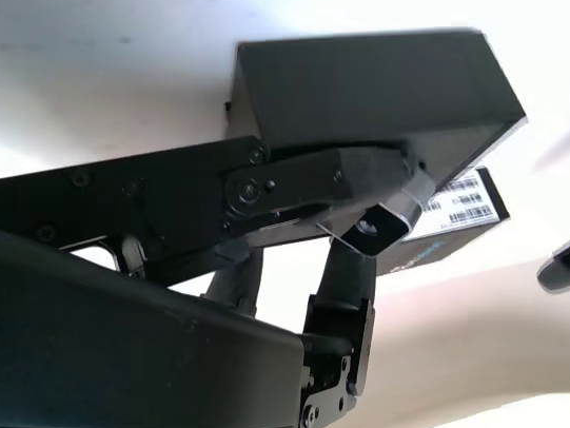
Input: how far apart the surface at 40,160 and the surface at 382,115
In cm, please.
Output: The distance separating the surface at 40,160 and the surface at 382,115 is roughly 11.2 centimetres.
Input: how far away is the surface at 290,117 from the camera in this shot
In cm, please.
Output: The range from the camera to the surface at 290,117 is 10.4 centimetres.
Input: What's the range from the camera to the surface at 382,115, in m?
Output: From the lens, the surface at 382,115 is about 0.112 metres away.
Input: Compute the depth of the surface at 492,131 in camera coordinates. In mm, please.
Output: From where the picture was taken, the surface at 492,131 is about 125 millimetres away.
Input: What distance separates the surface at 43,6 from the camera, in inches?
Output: From where the picture was taken, the surface at 43,6 is about 3.6 inches away.
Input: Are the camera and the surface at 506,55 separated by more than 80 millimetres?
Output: Yes
